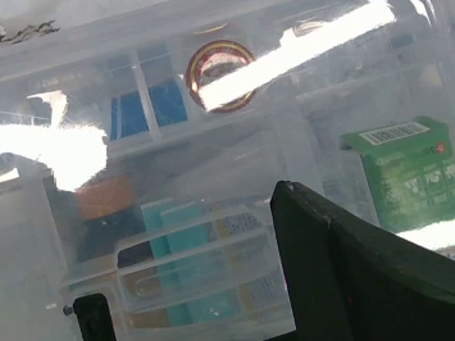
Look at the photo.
How far are the fingers' ends from the barcode at [381, 136]? A rough figure will do. Spell it out. Eight centimetres.
